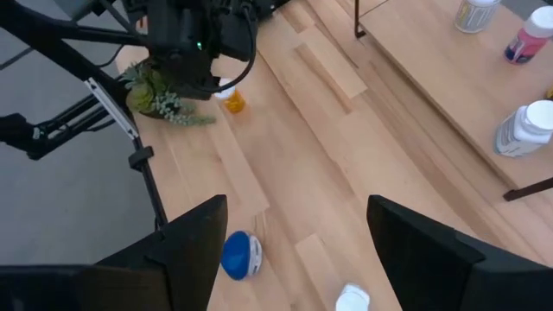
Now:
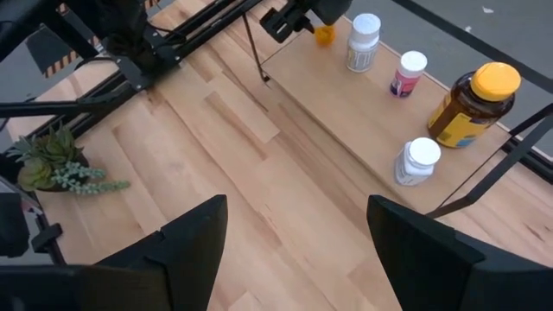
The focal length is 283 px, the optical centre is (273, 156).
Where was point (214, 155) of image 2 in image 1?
[297, 104]
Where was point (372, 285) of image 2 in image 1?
hidden
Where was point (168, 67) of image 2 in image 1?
[263, 15]
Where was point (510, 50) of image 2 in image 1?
out of view
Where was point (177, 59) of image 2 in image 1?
[272, 8]
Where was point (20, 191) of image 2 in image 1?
[123, 112]
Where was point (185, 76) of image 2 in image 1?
[277, 25]
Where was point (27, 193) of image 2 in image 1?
[128, 116]
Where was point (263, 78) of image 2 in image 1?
[357, 33]
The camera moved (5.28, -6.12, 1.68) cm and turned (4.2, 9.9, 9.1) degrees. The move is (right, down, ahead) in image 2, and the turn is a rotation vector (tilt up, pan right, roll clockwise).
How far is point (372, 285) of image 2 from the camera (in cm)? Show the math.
Match in image 1: hidden, so can't triangulate
Estimated depth ~ 43.3 cm
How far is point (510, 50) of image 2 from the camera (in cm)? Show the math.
Match in image 1: out of view, so can't triangulate
Estimated depth ~ 145.5 cm
